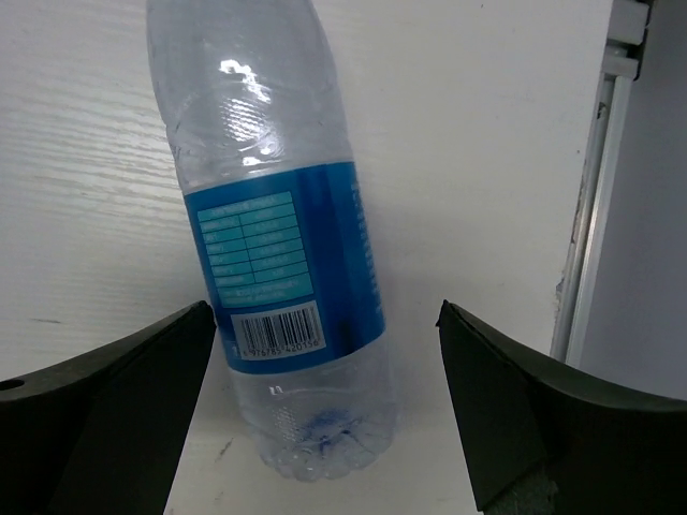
(1) I need the actual distance from the blue label at column 282, row 241 to the blue-capped bottle at column 244, row 72, not the on-screen one.
a. 5.6 cm
b. 11.4 cm
c. 47.3 cm
d. 23.2 cm
Solution: a
(2) How wide is the blue label where the fingers would close on it?
a. 5.9 cm
b. 4.1 cm
Solution: a
